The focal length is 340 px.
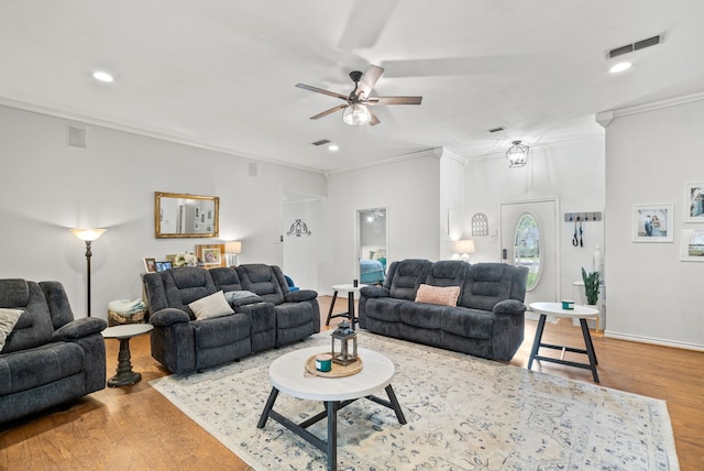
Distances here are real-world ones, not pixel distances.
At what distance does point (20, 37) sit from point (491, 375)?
16.1ft

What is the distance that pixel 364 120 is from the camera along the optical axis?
3.17 m

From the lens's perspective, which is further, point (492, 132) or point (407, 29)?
point (492, 132)

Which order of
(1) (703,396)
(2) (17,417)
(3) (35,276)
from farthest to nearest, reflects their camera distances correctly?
(3) (35,276) → (1) (703,396) → (2) (17,417)

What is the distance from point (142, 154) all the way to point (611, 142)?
650 centimetres

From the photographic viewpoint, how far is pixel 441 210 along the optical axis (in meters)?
6.02

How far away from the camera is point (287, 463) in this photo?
6.67 ft

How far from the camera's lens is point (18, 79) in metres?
3.35

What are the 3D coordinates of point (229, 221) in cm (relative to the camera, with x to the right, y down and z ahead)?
(-217, -24, 599)

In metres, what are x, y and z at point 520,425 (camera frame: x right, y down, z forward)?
(1.20, 1.35, 2.41)

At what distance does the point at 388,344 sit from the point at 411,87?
9.78ft

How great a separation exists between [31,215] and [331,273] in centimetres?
510

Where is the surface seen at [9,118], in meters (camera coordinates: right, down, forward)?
(-3.94, -1.35, 3.89)

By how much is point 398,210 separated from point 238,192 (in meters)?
3.03

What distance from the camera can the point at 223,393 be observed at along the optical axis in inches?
115

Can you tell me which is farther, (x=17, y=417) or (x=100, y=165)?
(x=100, y=165)

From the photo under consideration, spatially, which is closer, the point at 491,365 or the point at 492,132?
the point at 491,365

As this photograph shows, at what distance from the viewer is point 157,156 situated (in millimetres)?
5117

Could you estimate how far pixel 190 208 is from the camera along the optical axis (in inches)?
216

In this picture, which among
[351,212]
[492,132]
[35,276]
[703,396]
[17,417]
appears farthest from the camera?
[351,212]

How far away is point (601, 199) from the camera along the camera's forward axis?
541 centimetres

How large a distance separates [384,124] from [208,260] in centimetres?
353

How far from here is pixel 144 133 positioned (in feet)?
16.2
